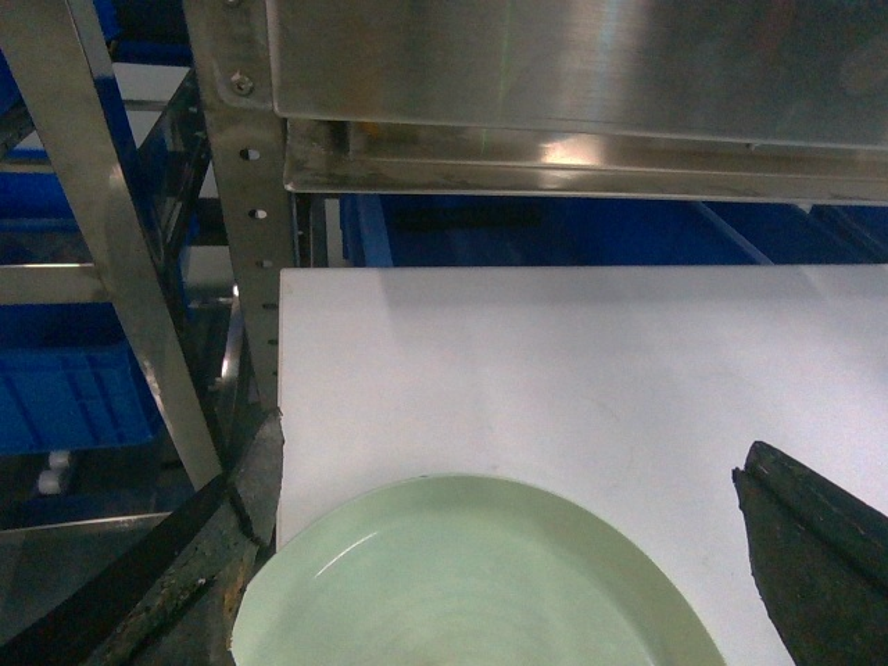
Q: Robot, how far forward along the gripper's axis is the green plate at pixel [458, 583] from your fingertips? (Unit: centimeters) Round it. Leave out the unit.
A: 7
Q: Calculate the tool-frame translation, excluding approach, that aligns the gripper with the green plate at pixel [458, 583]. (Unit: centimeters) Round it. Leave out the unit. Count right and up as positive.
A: -1, -13
